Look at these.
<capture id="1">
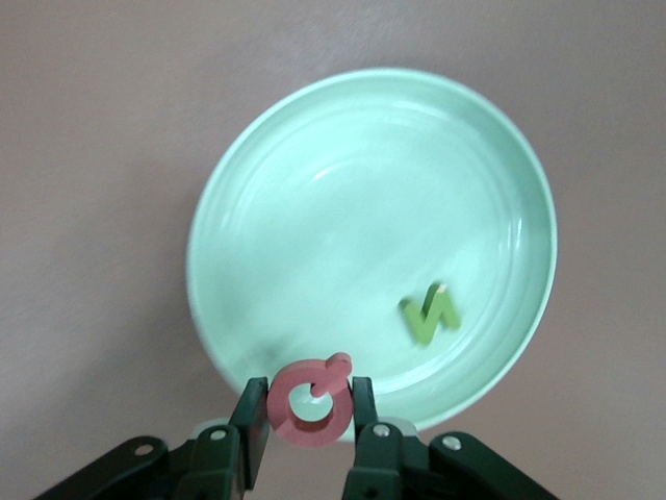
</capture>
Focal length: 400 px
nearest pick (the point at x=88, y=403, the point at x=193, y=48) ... point at x=193, y=48
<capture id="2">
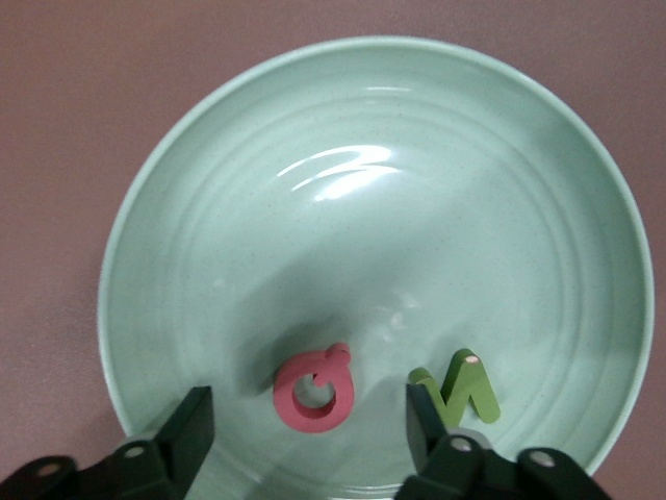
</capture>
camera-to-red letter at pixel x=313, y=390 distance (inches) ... 6
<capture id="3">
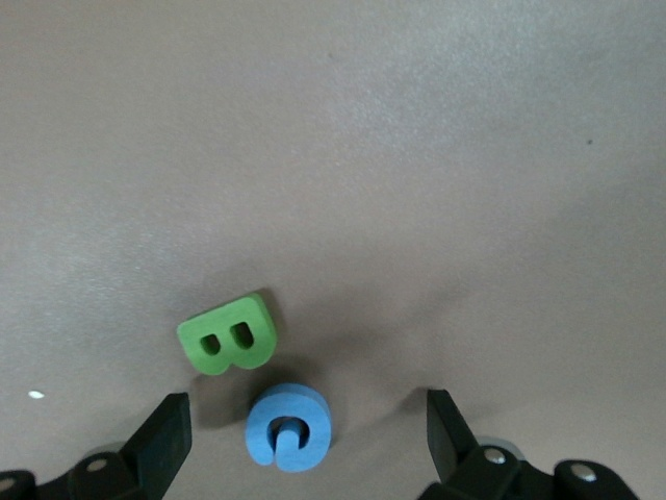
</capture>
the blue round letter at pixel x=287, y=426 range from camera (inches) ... 6
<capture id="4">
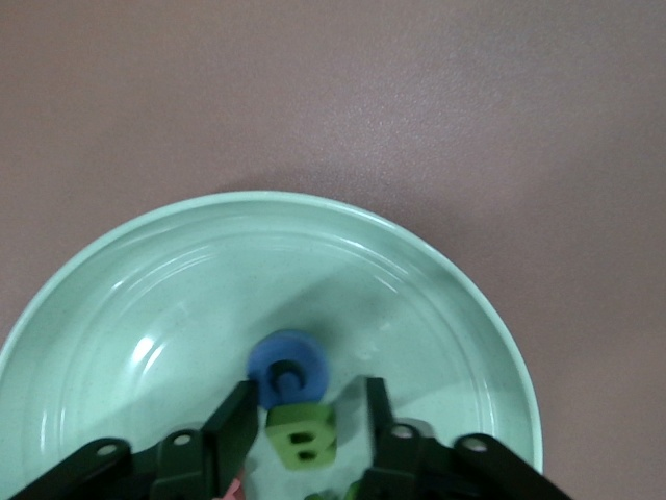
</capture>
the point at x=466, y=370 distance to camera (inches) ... 6
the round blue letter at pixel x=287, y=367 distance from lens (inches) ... 6
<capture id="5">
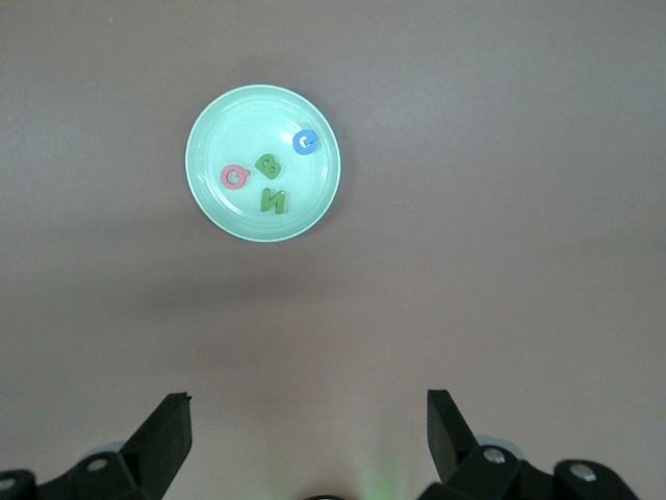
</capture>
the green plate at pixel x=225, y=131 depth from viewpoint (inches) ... 21
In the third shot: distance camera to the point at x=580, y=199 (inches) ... 5
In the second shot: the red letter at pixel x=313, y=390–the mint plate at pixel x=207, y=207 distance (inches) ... 3
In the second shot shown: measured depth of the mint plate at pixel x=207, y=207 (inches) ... 6
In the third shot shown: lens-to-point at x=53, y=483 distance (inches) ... 4
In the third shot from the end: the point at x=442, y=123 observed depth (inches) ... 5
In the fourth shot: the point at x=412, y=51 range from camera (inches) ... 6
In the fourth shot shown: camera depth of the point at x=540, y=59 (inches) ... 6
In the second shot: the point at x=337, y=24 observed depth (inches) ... 6
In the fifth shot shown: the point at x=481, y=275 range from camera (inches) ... 23
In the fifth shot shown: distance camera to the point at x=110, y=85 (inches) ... 20
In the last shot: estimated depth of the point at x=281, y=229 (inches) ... 22
